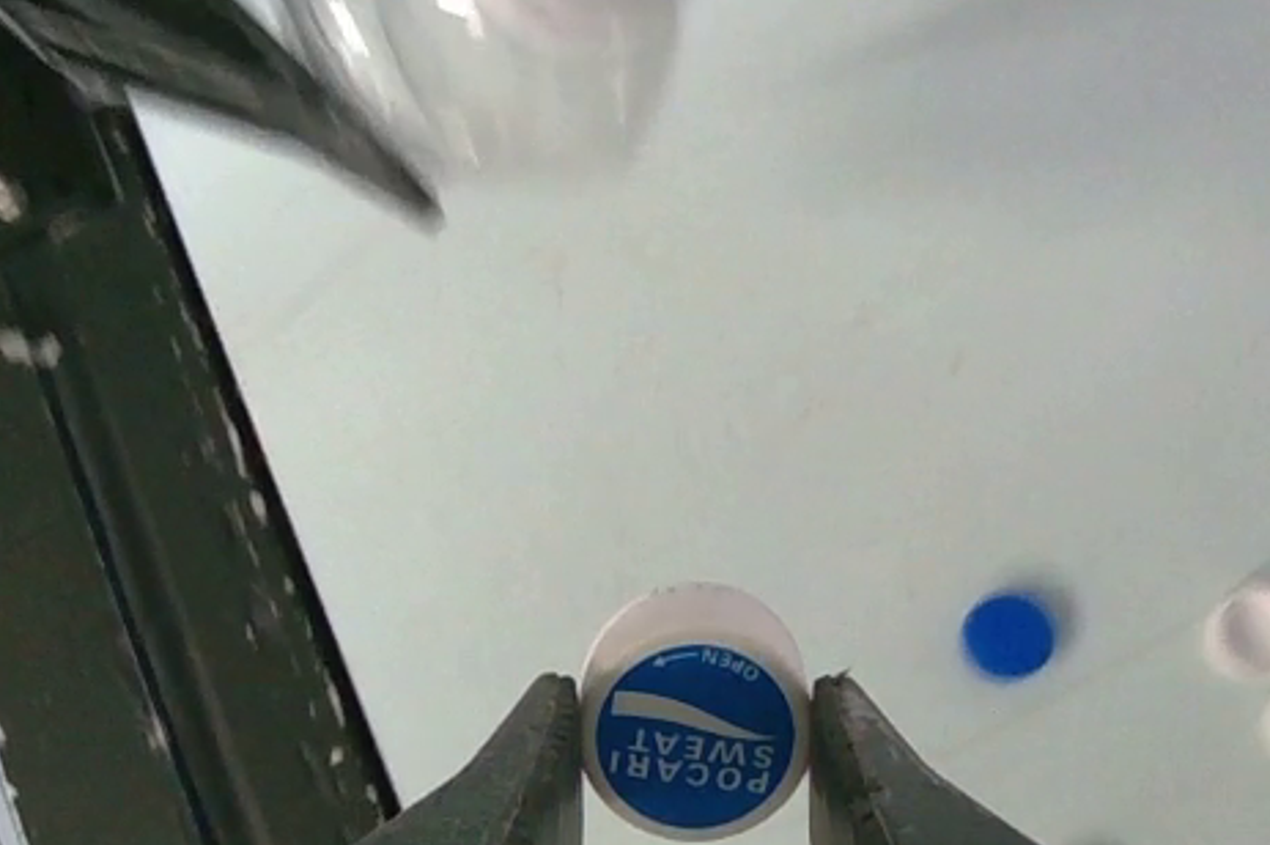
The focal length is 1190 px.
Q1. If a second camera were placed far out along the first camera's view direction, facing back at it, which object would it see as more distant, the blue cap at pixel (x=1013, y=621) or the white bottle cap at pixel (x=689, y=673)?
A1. the white bottle cap

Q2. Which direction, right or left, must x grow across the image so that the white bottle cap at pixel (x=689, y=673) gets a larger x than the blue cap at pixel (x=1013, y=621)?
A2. left

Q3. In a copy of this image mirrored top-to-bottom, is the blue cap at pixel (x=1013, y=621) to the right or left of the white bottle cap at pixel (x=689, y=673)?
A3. right

